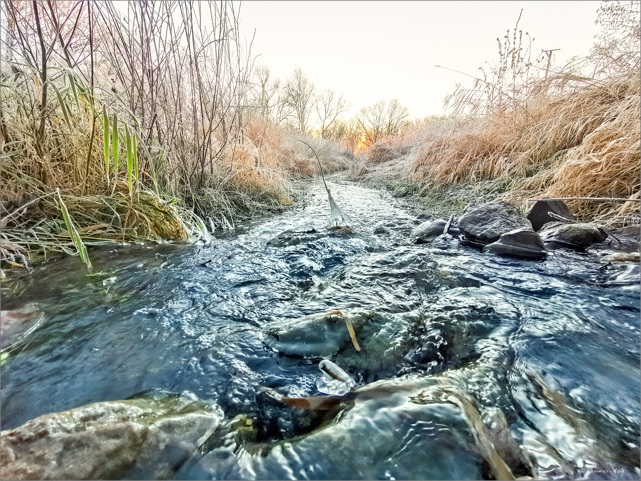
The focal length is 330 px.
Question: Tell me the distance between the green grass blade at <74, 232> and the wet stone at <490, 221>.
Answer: 142.9 cm

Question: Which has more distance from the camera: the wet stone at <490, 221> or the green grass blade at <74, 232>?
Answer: The wet stone

